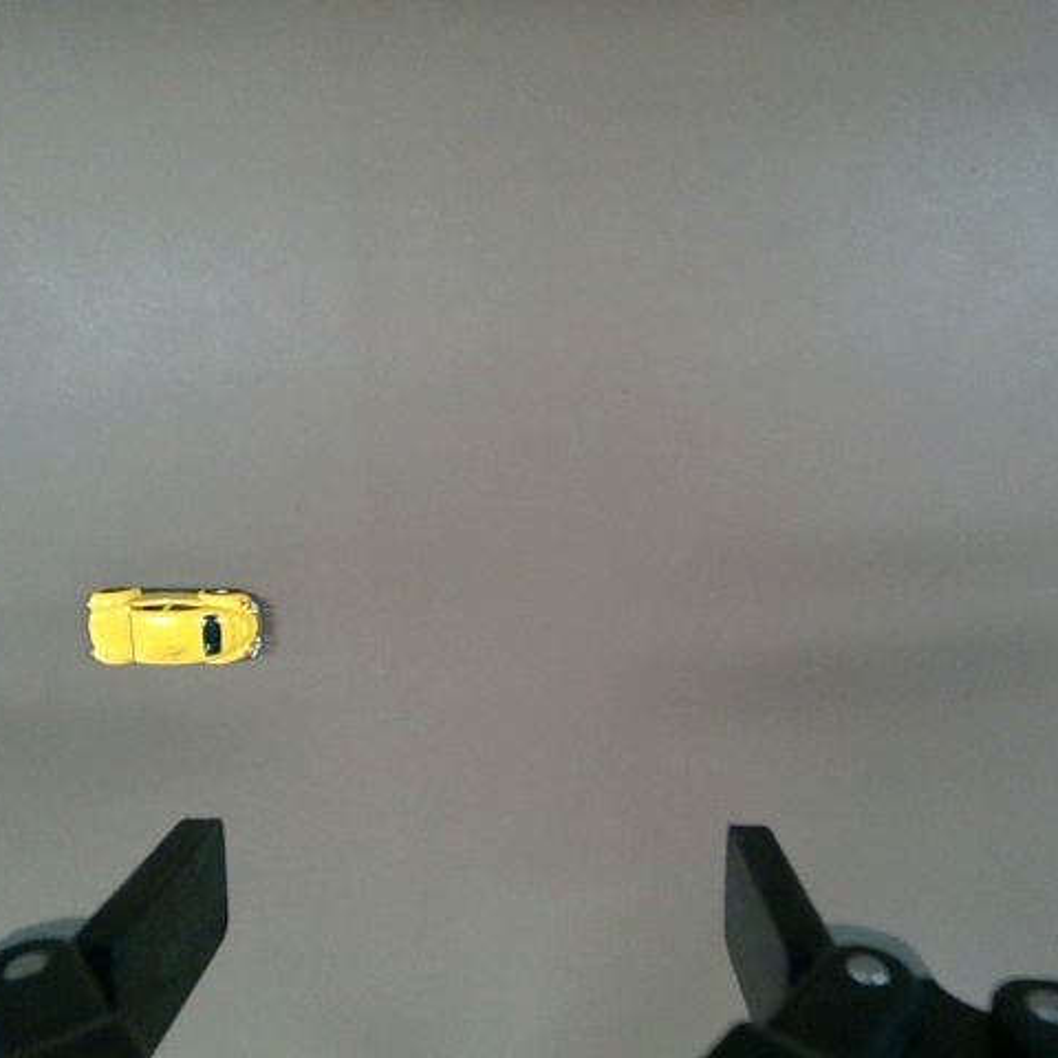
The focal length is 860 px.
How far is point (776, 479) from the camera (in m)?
0.534
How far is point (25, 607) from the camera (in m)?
0.548
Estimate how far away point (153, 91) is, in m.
0.499
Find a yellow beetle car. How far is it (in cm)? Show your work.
Pixel: (139, 627)
Opposite edges: (89, 625), (261, 625)
Size in the image = 261 − 89 = 172 px
Physical size ≈ 10.3 cm
Depth = focal length × physical size ÷ size in the image = 860 × 10.3 ÷ 172 = 51.5 cm
